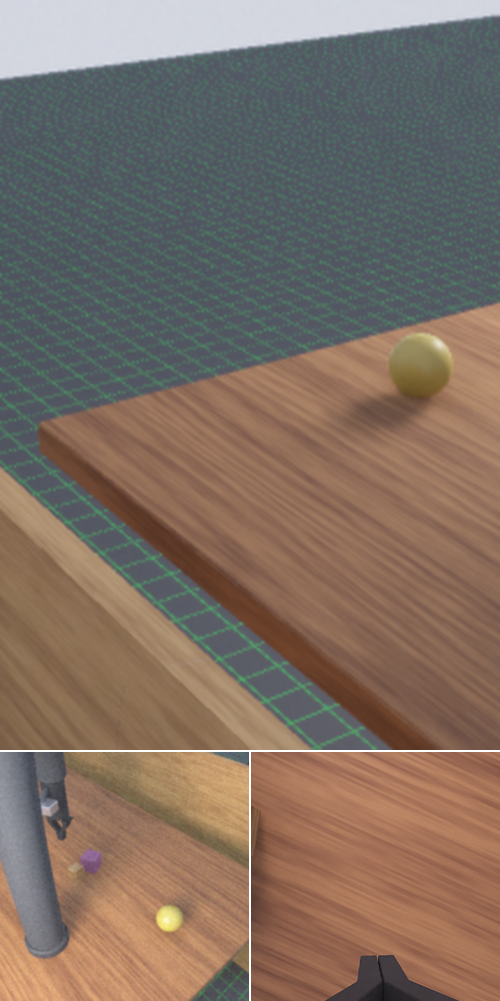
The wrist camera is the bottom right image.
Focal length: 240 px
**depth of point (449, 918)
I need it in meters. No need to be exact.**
About 0.17 m from the camera.

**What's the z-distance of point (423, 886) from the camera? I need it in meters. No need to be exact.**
Looks like 0.16 m.

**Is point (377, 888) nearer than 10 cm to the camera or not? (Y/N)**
N

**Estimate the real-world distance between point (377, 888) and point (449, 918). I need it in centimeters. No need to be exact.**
They're about 5 cm apart.

